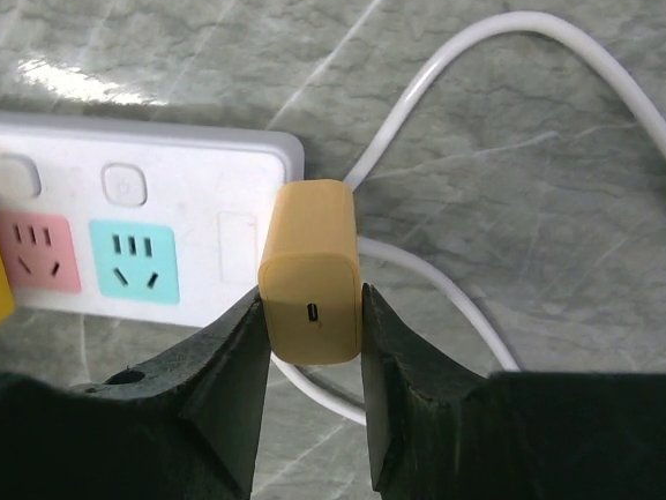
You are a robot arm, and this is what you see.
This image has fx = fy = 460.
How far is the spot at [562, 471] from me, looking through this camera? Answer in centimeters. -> 3.0 centimeters.
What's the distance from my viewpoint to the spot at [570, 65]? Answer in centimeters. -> 16.5 centimeters.
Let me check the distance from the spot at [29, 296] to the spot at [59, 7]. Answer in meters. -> 0.116 meters.
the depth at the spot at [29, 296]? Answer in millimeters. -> 189 millimeters.
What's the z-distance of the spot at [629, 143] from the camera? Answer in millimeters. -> 175 millimeters.
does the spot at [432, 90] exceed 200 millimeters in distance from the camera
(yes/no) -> No.
